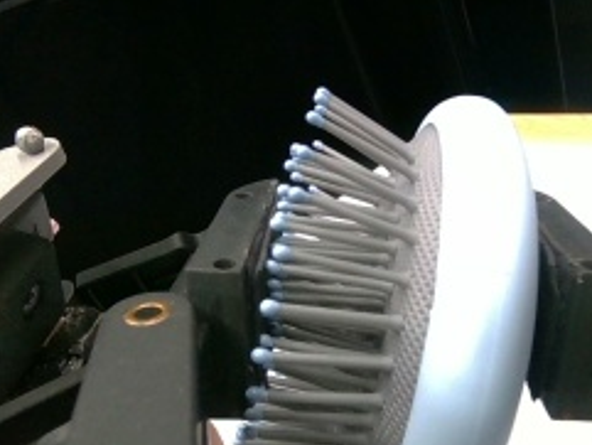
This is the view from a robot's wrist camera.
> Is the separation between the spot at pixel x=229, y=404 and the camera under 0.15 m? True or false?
true
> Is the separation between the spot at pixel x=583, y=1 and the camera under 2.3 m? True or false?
true
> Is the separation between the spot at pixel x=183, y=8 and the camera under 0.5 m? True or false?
false
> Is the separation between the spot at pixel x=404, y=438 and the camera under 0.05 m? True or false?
false
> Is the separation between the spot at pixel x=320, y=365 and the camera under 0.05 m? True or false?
false
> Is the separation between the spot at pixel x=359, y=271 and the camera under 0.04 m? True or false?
false
